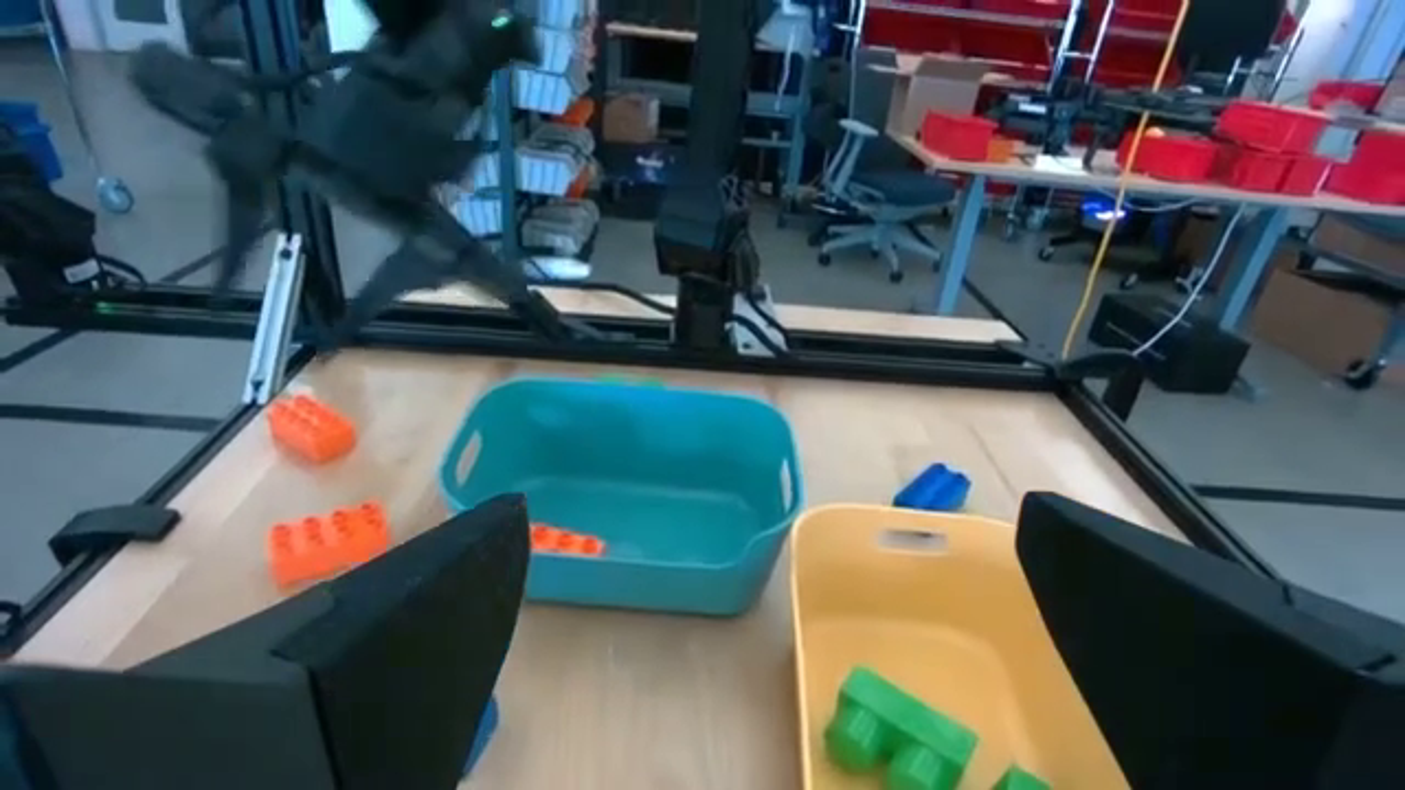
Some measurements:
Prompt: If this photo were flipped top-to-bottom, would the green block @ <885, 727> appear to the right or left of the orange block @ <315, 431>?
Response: right

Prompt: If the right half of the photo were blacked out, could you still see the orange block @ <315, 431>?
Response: yes

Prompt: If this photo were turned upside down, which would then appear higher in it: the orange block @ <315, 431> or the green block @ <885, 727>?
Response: the green block

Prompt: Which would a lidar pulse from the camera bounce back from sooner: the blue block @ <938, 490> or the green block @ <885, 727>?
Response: the green block

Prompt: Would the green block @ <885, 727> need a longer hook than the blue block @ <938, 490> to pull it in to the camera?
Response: no

